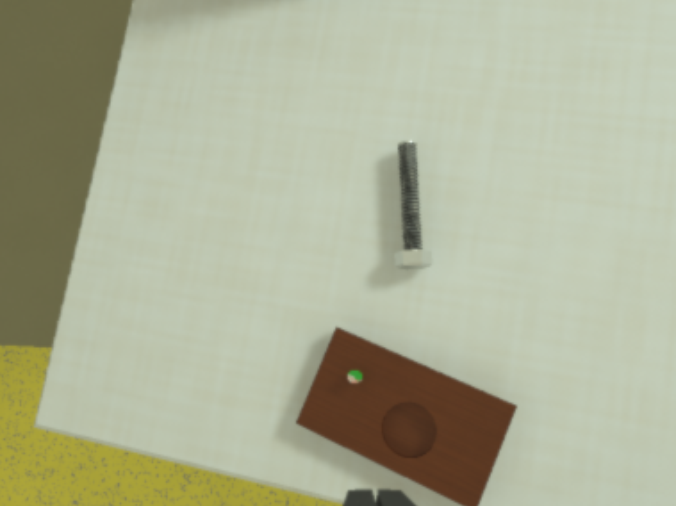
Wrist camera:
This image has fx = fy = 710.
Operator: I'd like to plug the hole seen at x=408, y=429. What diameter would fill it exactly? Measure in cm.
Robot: ~2.0 centimetres
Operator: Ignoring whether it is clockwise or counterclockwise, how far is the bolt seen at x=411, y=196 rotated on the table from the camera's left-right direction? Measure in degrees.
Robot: ~88 deg
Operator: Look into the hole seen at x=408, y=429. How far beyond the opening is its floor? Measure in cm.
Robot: ~0.6 centimetres
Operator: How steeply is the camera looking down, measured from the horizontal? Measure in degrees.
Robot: ~77 deg
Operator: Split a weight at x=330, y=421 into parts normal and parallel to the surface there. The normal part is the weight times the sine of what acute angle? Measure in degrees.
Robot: ~90 deg
